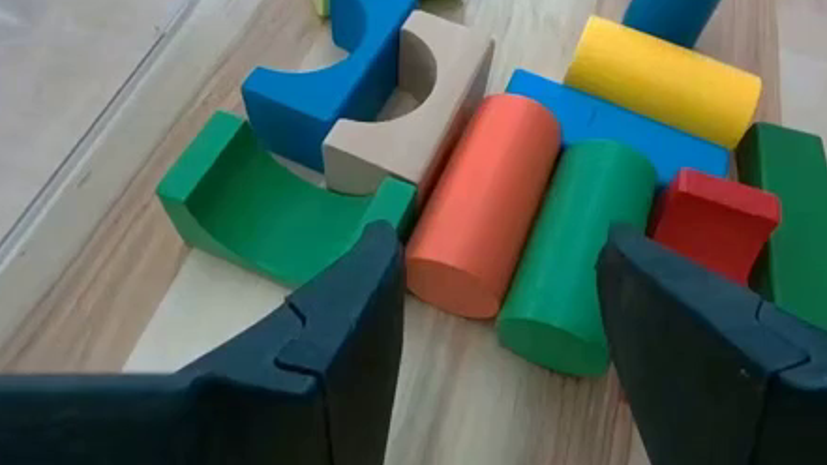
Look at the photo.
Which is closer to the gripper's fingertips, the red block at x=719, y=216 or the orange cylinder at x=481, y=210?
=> the orange cylinder
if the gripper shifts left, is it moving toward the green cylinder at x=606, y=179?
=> no
